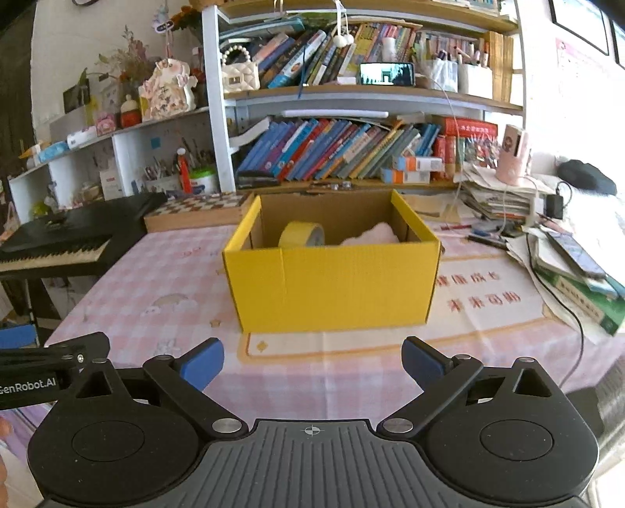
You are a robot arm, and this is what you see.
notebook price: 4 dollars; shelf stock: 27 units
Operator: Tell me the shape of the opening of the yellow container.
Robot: The opening is rectangular.
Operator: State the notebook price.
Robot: 4 dollars
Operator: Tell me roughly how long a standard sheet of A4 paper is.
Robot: A sheet of A4 paper is about 29.7 centimetres long.
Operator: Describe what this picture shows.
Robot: A black two-fingered gripper faces an open yellow box on a cluttered desk, with shelves of books behind it and a keyboard instrument to the left.
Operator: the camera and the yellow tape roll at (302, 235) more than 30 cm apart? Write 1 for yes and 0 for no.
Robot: 1
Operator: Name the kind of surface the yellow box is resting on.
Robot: A table with a pink checked cloth
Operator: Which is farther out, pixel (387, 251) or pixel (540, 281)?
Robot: pixel (540, 281)
